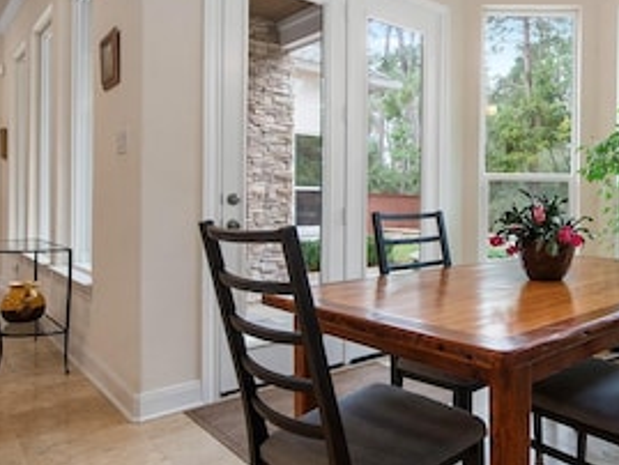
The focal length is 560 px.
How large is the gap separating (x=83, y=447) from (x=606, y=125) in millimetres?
3514

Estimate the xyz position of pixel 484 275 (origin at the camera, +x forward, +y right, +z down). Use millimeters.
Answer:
(2072, 679, 166)

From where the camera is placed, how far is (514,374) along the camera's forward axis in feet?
3.67

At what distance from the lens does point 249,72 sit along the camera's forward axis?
3.13m

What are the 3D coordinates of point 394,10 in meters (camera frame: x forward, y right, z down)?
(3.59, 0.57, -1.46)

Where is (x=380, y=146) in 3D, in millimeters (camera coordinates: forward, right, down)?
(3647, 490, -569)

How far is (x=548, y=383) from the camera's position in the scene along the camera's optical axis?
64.6 inches

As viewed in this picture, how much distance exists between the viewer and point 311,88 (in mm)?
3344

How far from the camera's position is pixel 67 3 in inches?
167

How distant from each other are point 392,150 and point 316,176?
63cm

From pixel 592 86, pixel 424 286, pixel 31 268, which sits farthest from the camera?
pixel 31 268

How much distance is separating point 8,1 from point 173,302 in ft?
16.1

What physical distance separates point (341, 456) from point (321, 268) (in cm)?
226

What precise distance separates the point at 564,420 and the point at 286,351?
1.96 m

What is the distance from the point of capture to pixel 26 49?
5.90 meters

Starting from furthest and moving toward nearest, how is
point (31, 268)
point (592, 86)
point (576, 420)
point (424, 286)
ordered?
point (31, 268) > point (592, 86) > point (424, 286) > point (576, 420)

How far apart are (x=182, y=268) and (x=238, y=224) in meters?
0.33

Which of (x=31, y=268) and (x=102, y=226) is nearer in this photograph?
(x=102, y=226)

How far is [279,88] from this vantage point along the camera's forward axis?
3252 mm

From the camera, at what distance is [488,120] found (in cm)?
400

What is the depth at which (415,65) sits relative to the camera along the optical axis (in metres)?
3.78

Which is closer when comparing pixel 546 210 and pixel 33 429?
pixel 546 210
